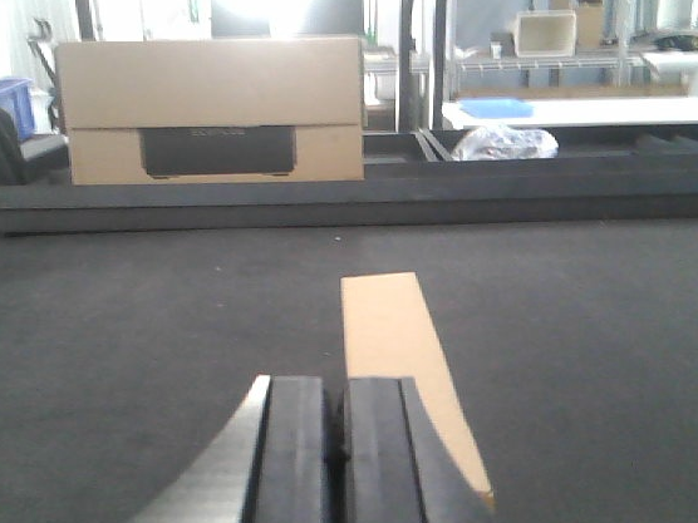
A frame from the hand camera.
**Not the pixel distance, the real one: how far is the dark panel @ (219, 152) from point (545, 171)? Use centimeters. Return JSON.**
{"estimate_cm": 65.3}

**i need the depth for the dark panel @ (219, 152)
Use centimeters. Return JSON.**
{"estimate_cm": 99.5}

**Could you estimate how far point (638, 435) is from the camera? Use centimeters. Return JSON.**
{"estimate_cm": 52.5}

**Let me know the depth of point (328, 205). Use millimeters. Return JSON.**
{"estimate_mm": 1011}

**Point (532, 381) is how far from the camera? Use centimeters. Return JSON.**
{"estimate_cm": 60.0}

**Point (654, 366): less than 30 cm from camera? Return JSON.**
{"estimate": false}

